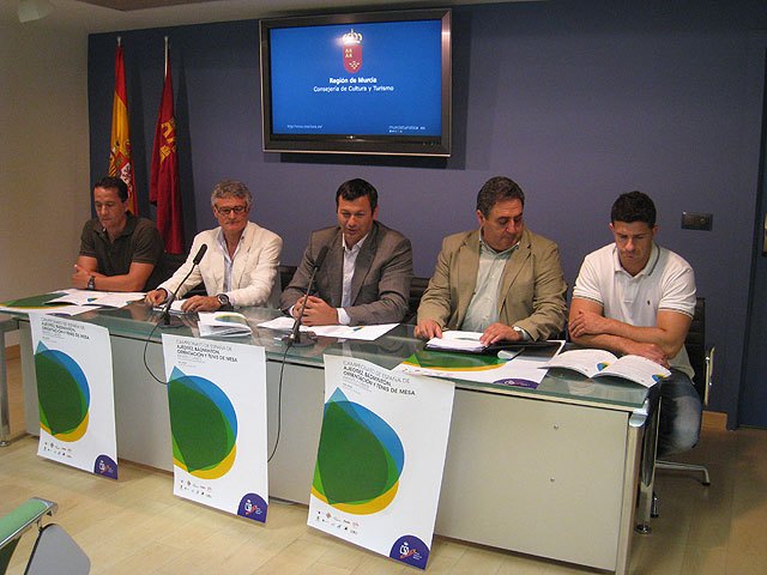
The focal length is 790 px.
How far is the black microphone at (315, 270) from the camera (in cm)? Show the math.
Opposite edges: (328, 247), (289, 347)
Real size across the view ≈ 39.4 cm
Apparent size = sqrt((328 - 289)^2 + (347 - 247)^2) = 107 px
Distance from the camera = focal length * real size / apparent size = 790 * 39.4 / 107 = 290.9 cm
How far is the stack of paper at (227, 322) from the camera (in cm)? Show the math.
Opposite edges: (197, 324), (248, 323)
Real size across the view ≈ 19.7 cm
Apparent size = sqrt((248 - 197)^2 + (324 - 323)^2) = 51 px
Distance from the camera = focal length * real size / apparent size = 790 * 19.7 / 51 = 305.2 cm
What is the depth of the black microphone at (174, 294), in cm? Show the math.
Opposite edges: (202, 244), (162, 324)
Real size across the view ≈ 36.1 cm
Apparent size = sqrt((202 - 162)^2 + (324 - 244)^2) = 89 px
Distance from the camera = focal length * real size / apparent size = 790 * 36.1 / 89 = 320.4 cm
